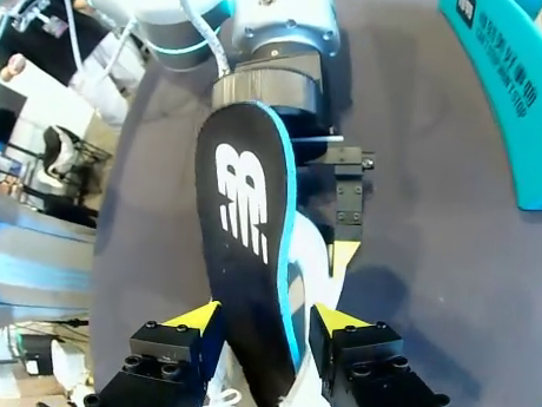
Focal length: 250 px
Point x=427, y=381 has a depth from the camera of sixteen centimetres.
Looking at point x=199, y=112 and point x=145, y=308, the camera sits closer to point x=145, y=308.
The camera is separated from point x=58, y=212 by one hundred eleven centimetres.
